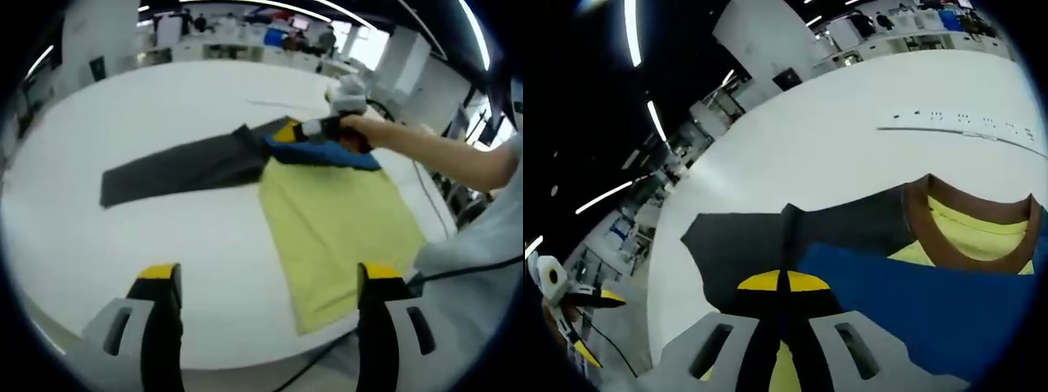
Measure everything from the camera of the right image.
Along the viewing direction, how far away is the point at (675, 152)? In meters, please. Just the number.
4.433

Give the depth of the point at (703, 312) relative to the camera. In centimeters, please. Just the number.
17.1

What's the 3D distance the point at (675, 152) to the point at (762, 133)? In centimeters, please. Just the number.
516.0

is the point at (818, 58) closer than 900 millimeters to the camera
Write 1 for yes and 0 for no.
0

